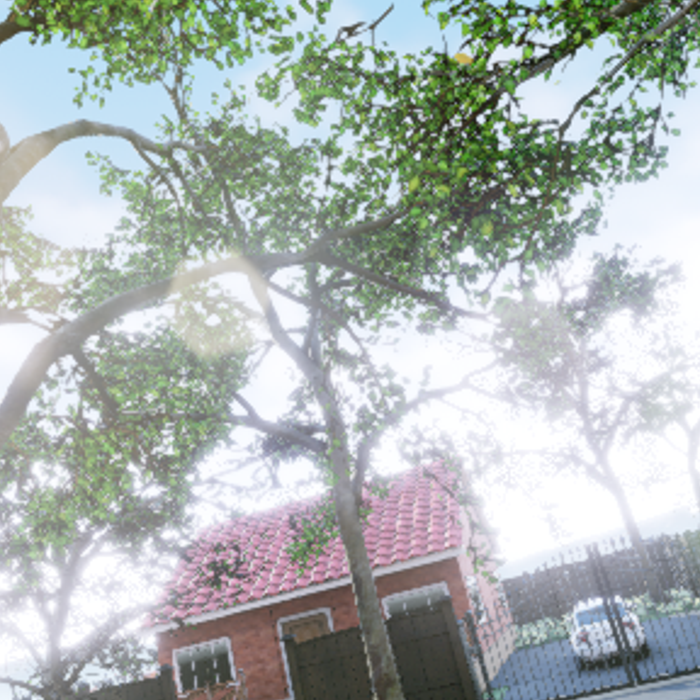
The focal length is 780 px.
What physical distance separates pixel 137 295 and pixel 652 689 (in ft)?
43.9

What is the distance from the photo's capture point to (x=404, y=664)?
17.3 m

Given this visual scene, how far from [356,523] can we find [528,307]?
6.75m

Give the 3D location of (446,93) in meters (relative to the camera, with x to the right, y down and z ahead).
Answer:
(1.18, -3.20, 9.55)

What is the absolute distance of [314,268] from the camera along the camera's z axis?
57.4 ft

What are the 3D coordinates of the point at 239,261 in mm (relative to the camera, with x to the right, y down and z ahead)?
(-1353, -1099, 9397)

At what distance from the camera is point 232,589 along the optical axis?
81.0ft

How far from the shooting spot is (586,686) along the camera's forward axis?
17611 millimetres

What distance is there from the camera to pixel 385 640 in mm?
15115

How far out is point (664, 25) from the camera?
26.4 ft

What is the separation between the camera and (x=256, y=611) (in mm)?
24264

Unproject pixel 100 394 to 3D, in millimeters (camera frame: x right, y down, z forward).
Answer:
(-3176, 545, 9880)

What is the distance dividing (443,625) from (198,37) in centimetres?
1317

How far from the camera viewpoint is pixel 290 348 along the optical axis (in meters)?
18.0

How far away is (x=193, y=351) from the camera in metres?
15.0

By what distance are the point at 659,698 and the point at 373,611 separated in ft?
18.3

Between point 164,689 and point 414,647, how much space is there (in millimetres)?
6155
